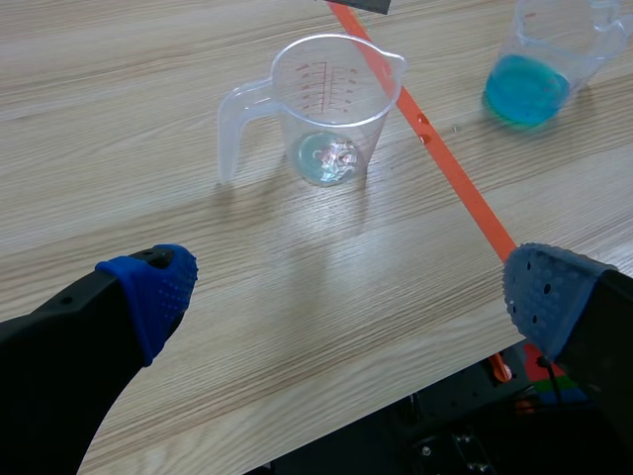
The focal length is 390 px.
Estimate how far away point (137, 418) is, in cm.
25.3
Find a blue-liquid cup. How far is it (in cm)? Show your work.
Pixel: (541, 64)
Edge pixels: (507, 39), (595, 73)
Size in pixels = sqrt((595 - 507)^2 + (73 - 39)^2) = 94 px
True size: about 7.8 cm
Depth = focal length * true size / size in pixels = 390 * 7.8 / 94 = 32.4 cm
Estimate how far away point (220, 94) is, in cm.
38.3
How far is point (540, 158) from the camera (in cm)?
37.0
